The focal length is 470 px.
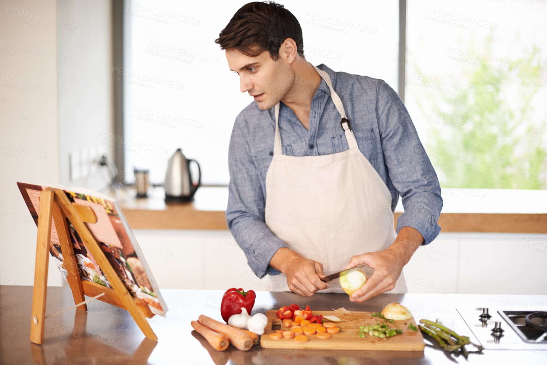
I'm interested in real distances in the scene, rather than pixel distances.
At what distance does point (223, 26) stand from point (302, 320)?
229cm

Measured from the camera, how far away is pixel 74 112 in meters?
2.33

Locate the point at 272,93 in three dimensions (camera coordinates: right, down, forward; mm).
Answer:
(-3, -288, 1517)

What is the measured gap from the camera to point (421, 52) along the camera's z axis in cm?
294

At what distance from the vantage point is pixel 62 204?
1108mm

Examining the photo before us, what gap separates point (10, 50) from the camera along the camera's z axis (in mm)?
2102

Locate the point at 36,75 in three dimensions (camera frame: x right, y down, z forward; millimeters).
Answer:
(-1066, -481, 2107)

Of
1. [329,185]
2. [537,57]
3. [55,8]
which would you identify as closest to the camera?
[329,185]

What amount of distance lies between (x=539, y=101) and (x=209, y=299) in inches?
97.2

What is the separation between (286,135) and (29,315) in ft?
3.21

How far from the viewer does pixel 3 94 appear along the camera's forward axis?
2109 mm

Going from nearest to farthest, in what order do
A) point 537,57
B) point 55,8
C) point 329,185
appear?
point 329,185
point 55,8
point 537,57

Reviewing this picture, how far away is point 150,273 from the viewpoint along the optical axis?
3.44ft

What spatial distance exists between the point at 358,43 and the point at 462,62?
2.15ft

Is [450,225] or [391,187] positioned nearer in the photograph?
[391,187]

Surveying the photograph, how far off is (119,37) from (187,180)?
1119 mm

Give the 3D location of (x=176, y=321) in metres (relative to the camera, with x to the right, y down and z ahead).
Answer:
(-0.26, 0.37, 1.26)

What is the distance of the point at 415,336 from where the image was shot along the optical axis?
1124mm

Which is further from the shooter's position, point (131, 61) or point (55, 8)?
point (131, 61)

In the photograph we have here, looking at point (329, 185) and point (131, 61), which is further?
point (131, 61)

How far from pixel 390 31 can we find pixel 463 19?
440 mm

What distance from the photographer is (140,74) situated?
119 inches

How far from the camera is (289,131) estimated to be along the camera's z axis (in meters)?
1.67
